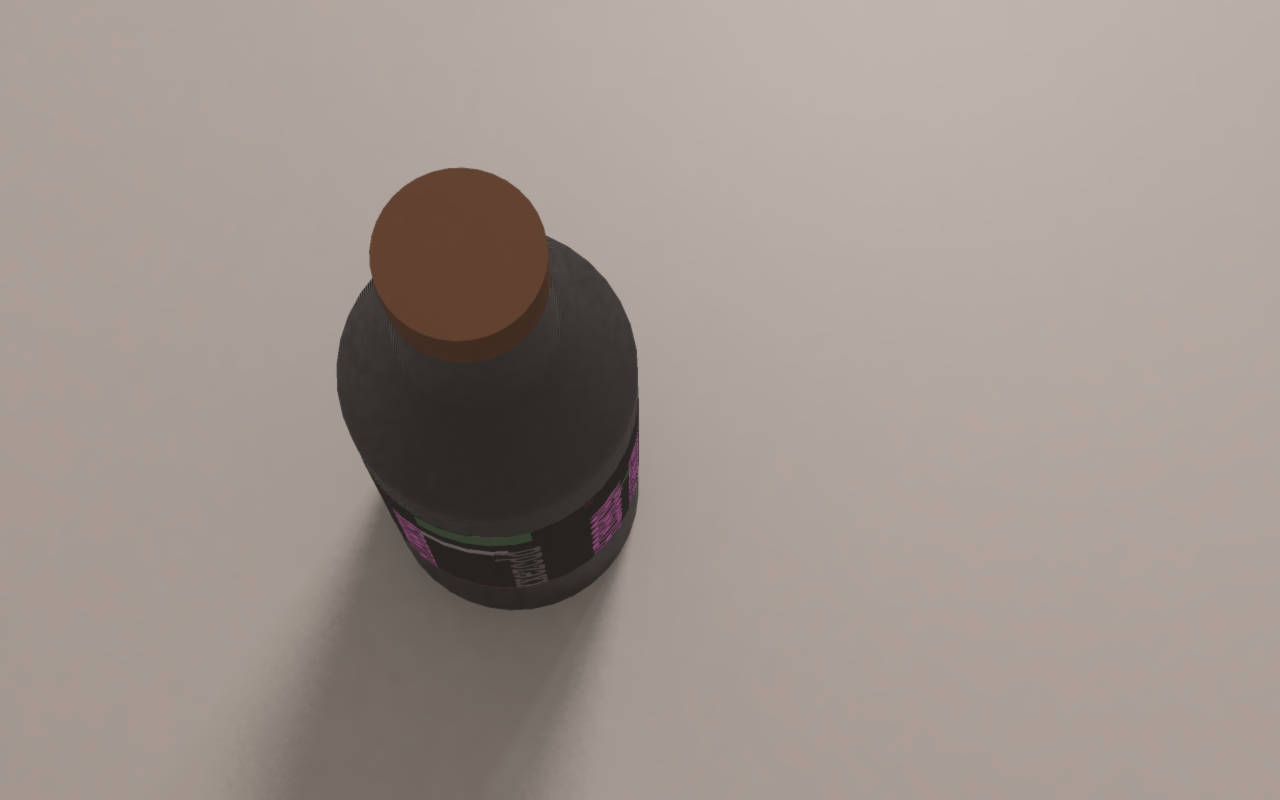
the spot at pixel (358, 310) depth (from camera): 0.574 m
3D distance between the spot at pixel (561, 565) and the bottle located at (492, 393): 0.133 m
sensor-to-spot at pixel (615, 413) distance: 0.572 m
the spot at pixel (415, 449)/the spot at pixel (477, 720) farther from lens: The spot at pixel (477, 720)
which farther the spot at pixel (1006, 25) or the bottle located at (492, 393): The spot at pixel (1006, 25)
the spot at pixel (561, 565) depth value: 0.655 m
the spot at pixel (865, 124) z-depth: 0.734 m
